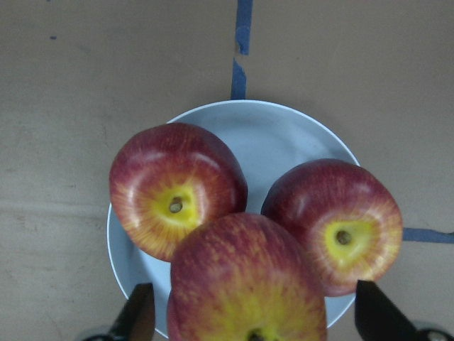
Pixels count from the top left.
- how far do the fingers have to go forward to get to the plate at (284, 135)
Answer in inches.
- 2.7 in
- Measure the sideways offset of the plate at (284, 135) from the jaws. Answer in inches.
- 1.0 in to the right
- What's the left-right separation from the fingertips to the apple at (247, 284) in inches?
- 0.2 in to the left
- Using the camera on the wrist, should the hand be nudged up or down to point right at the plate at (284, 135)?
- Up
